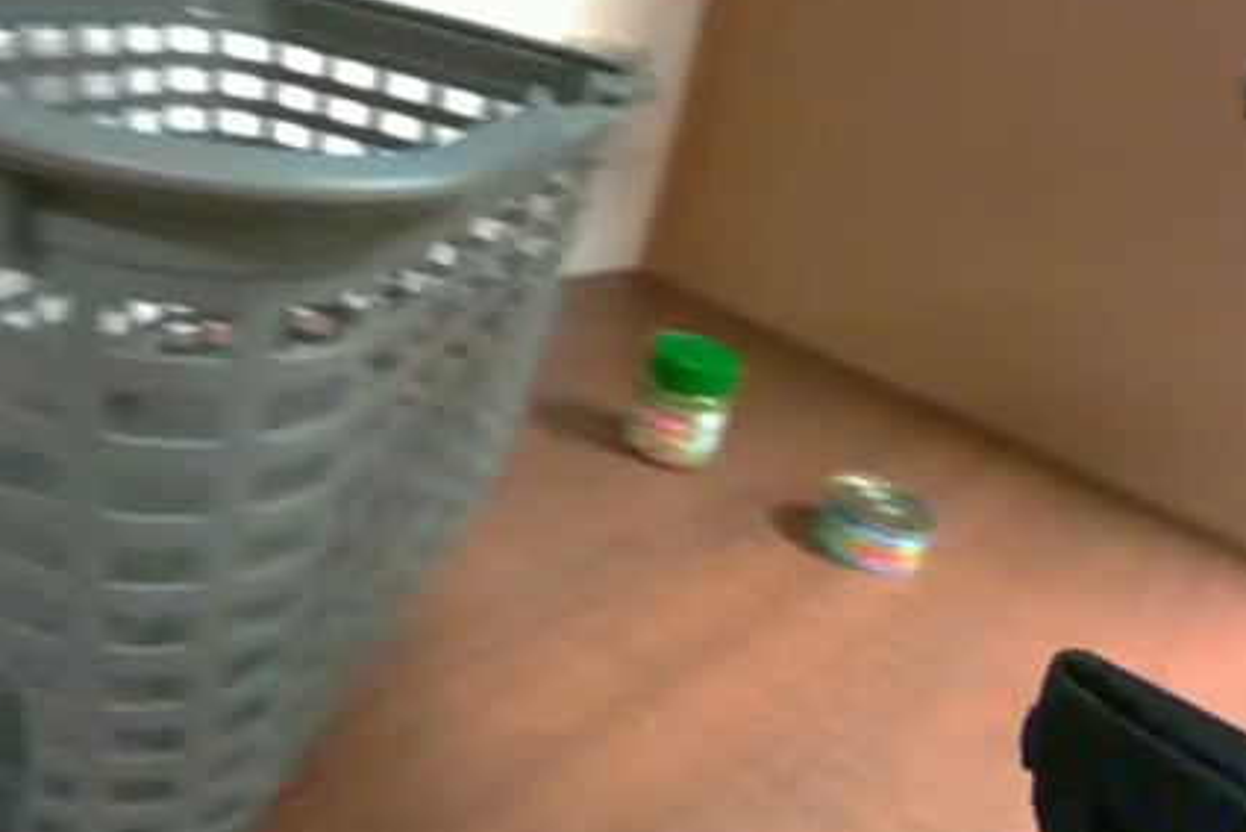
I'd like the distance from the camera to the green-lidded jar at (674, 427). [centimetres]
70.2 centimetres.
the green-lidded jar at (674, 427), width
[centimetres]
Best guess: 6.2 centimetres.
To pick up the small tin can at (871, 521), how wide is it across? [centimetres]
Just about 7.4 centimetres.
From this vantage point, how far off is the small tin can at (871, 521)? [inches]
The small tin can at (871, 521) sits about 25.3 inches away.
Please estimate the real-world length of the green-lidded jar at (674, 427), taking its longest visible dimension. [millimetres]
It comes to about 96 millimetres.
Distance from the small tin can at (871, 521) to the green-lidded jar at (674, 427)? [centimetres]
approx 15.2 centimetres
